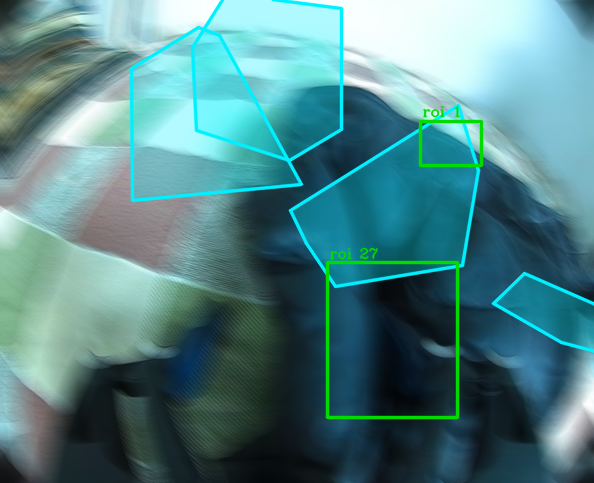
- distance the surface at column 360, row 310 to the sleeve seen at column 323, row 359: 27 mm
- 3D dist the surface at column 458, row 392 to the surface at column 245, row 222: 142 mm
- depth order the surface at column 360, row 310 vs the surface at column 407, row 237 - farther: The surface at column 407, row 237
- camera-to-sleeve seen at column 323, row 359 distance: 72 mm
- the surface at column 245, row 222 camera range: 150 mm
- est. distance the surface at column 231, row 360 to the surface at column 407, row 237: 109 mm
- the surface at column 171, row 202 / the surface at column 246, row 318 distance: 95 mm
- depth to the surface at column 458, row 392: 46 mm
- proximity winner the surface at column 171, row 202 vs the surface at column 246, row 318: The surface at column 246, row 318
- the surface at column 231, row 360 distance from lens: 104 mm
